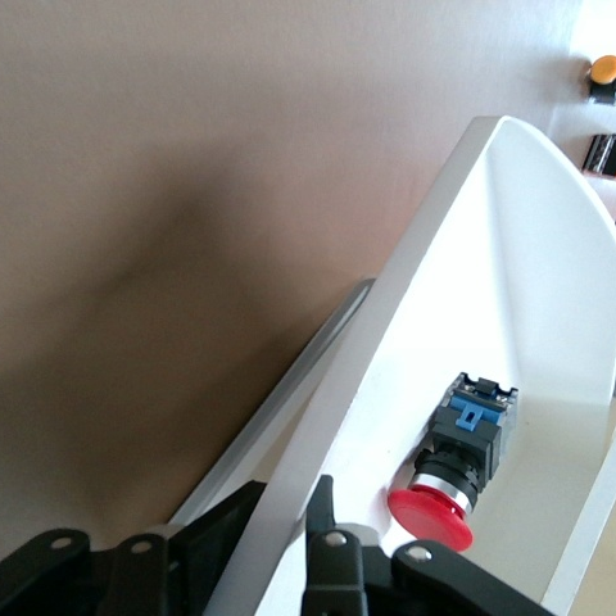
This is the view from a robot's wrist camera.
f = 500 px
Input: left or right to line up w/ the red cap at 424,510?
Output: right
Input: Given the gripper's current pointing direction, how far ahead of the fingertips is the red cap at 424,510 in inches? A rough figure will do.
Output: 2 inches
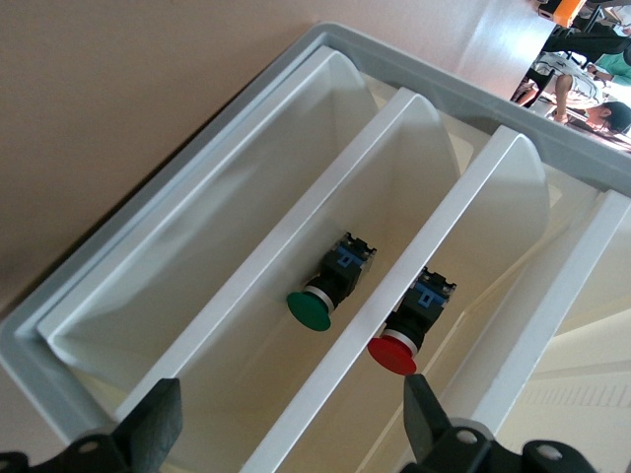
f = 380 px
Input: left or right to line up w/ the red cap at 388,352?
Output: right
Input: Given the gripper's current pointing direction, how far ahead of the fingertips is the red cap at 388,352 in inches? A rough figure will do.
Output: 3 inches
